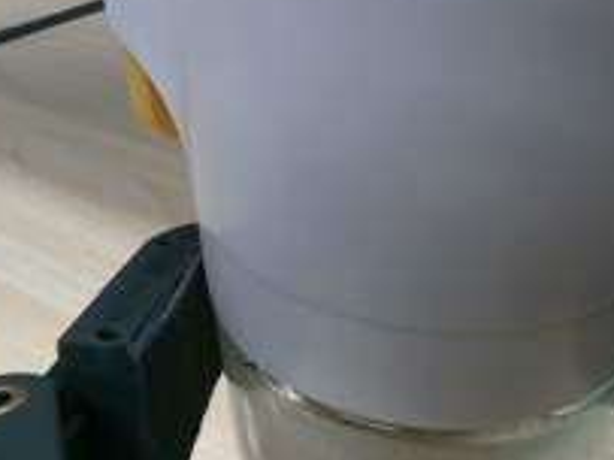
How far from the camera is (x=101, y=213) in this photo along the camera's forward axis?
0.813 ft

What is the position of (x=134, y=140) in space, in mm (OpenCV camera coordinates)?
(-75, -39, 293)

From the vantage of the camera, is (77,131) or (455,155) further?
(77,131)

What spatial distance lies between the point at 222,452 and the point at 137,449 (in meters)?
0.097

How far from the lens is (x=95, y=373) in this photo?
68 mm

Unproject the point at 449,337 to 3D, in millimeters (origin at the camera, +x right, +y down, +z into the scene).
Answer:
(12, 9, 56)

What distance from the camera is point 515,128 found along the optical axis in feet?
0.147

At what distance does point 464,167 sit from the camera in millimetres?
47

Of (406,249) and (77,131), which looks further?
(77,131)

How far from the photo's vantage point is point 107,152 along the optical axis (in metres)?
0.284

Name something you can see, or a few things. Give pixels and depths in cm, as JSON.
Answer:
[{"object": "jar", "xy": [427, 131], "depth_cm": 4.6}]

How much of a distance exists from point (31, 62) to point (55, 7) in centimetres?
9.2

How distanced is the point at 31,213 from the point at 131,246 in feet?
0.147

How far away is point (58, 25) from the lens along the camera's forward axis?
0.412m

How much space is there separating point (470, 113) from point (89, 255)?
201 mm

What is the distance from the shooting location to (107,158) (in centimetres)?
27.9

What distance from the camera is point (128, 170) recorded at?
0.272 m
